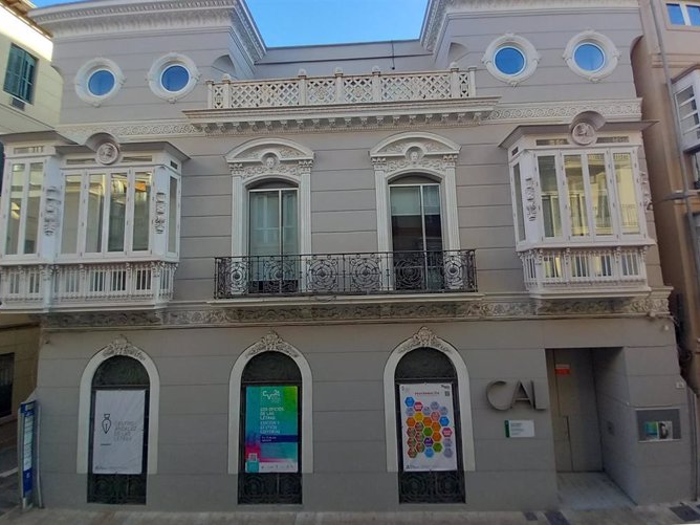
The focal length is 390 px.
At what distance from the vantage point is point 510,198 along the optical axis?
8.29 meters

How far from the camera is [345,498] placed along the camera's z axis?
7631 millimetres

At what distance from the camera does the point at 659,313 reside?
7845mm

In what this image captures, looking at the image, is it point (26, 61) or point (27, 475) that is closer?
point (27, 475)

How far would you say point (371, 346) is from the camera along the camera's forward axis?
806cm

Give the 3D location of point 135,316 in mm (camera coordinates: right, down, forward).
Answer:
(-4524, 1150, 8223)

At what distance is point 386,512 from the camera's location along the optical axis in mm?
7548

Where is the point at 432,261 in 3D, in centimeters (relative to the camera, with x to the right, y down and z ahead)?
(174, -2, 816)

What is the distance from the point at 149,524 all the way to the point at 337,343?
4907mm

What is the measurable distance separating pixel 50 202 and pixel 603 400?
12560mm

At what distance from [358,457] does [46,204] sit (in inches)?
320

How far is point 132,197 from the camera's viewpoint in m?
7.99

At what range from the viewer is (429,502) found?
25.1ft

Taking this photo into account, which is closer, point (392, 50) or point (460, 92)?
point (460, 92)

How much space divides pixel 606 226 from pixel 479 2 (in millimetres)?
5858

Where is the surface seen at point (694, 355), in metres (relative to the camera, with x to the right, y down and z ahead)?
(7.25, 1.96, 8.07)

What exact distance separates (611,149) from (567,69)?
2.32m

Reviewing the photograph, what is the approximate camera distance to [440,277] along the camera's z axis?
8.06m

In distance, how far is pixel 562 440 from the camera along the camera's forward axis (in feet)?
28.8

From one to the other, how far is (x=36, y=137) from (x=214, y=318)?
17.2 feet
